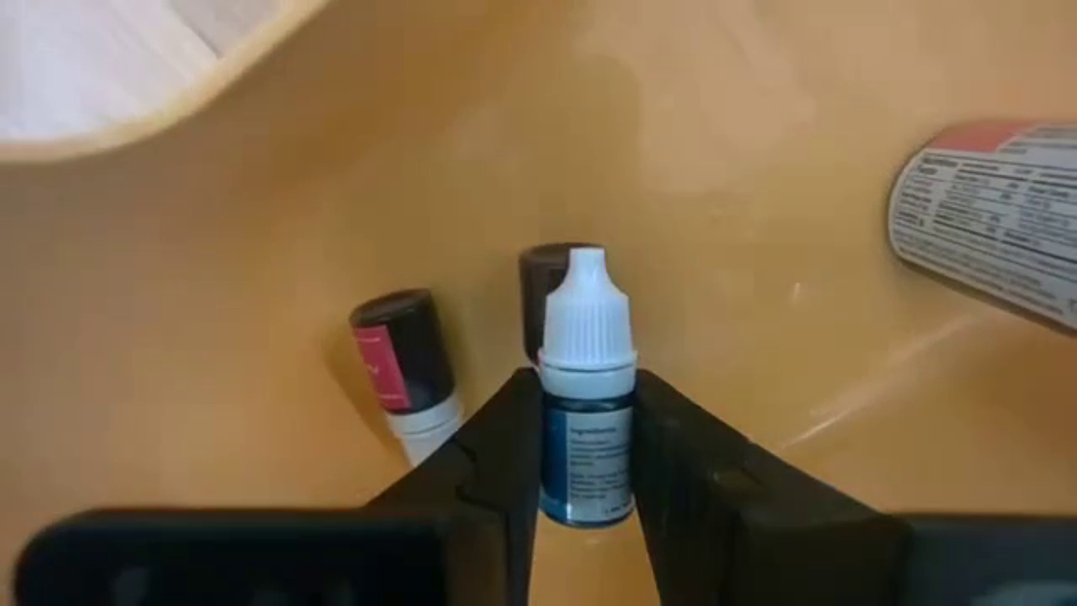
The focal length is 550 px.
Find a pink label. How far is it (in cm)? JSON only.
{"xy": [382, 366], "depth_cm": 12.0}
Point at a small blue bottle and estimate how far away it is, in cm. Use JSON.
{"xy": [588, 413], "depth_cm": 9.1}
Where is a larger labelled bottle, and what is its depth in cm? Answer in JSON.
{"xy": [992, 209], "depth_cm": 9.6}
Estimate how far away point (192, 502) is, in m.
0.156
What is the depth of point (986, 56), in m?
0.112
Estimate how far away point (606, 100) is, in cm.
11.8
